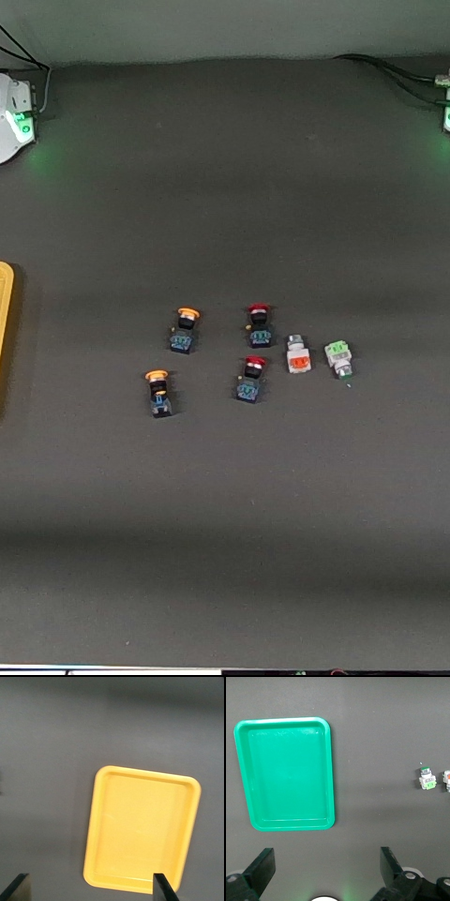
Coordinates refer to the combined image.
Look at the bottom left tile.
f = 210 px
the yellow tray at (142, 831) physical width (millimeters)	271
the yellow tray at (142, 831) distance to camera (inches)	22.7
